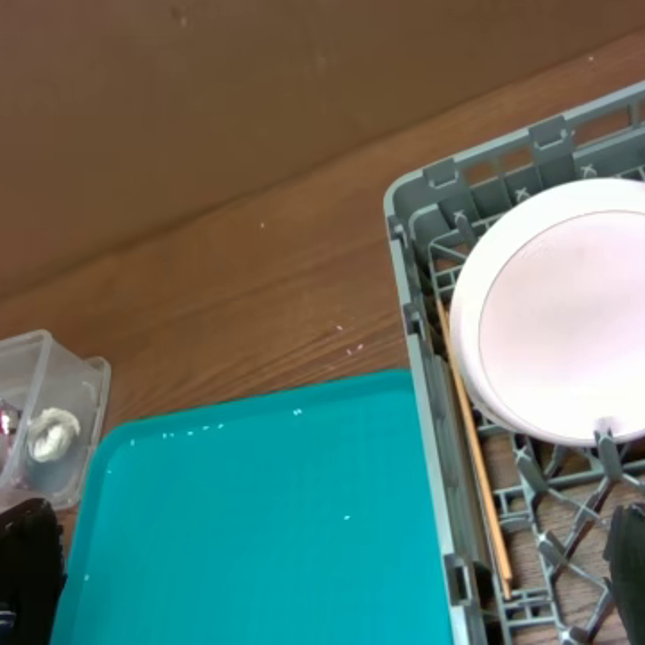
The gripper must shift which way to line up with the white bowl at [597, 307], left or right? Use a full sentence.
Relative to the end effector, the white bowl at [597, 307] falls on the right.
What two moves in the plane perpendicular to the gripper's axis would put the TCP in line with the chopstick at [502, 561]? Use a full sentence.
In the gripper's frame, pointing the fingers straight at the chopstick at [502, 561] calls for a shift of 11.8cm to the right and 25.7cm down.
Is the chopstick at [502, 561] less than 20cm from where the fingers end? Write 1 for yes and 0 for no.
0
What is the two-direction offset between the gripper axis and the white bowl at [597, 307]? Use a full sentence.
To line the gripper up with the white bowl at [597, 307] in its own frame, it should move 16.2cm to the right and 7.2cm down.
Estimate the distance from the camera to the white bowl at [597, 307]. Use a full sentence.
The distance between the lens and the white bowl at [597, 307] is 36.2cm.
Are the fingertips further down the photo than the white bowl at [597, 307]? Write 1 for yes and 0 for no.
1.
